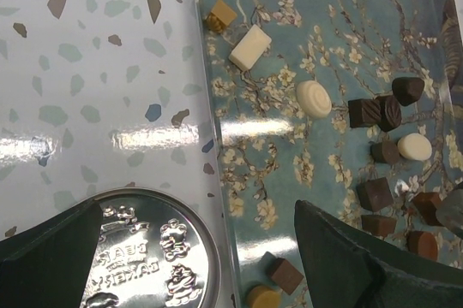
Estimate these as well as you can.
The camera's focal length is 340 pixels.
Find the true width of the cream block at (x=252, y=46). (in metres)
0.020 metres
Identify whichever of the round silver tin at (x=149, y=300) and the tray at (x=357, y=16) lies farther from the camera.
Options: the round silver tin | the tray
the tray
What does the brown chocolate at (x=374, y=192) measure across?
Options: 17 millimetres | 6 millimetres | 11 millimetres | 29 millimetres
29 millimetres
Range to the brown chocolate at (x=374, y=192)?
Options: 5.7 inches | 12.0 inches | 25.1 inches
12.0 inches
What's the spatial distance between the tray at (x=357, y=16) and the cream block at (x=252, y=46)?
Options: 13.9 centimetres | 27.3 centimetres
13.9 centimetres
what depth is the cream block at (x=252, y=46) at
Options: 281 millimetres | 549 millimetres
281 millimetres
